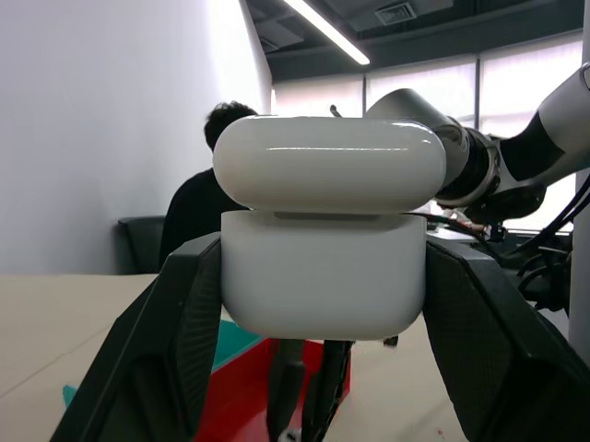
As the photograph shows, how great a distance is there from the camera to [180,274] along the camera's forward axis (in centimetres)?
7.2

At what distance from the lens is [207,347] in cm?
7.7

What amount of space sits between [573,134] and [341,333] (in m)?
0.305

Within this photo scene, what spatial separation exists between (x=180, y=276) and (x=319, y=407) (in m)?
0.111

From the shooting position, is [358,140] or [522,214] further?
[522,214]

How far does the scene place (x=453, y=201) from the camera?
1.095 feet

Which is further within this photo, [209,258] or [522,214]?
[522,214]

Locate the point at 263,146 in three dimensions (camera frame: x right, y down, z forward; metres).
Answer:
(-0.007, -0.016, 0.077)

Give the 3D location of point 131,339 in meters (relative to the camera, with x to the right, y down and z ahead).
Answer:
(-0.027, 0.020, 0.061)

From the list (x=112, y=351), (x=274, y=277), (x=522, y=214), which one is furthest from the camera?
(x=522, y=214)

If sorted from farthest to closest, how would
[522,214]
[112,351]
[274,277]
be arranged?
[522,214] → [274,277] → [112,351]

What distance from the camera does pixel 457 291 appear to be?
0.074 metres

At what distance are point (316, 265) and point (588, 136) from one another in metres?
0.307

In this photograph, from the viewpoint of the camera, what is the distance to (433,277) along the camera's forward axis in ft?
0.286

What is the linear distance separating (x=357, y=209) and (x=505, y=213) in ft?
1.015

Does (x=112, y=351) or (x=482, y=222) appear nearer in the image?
(x=112, y=351)

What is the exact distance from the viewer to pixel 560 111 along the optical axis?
0.288m

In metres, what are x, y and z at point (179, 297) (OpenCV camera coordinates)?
(-0.021, 0.014, 0.066)

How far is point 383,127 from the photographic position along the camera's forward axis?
8.0 centimetres

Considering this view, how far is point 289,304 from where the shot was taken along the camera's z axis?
8.5cm

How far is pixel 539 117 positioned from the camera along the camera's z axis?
30.5 centimetres

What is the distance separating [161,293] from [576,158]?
350 millimetres
